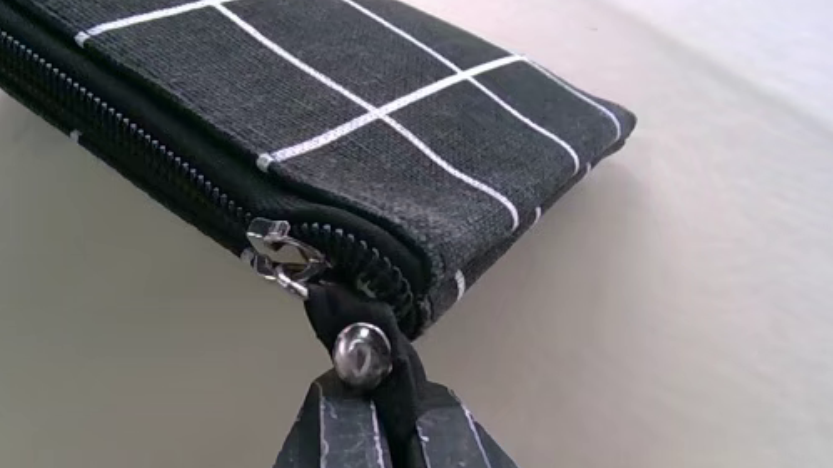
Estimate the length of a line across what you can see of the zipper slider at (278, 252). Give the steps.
Real span ≈ 1.2 cm
Edge pixels: (247, 230), (314, 278)
Apparent span = √((314 - 247)² + (278 - 230)²) = 82 px
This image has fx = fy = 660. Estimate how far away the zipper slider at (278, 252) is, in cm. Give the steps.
Distance = focal length × real span / apparent span = 660 × 1.2 / 82 = 9.7 cm
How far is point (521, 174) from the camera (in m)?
0.133
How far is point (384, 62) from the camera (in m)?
0.146
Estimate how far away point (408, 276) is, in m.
0.092
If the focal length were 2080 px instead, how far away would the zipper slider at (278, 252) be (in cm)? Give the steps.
Distance = focal length × real span / apparent span = 2080 × 1.2 / 82 = 30.4 cm
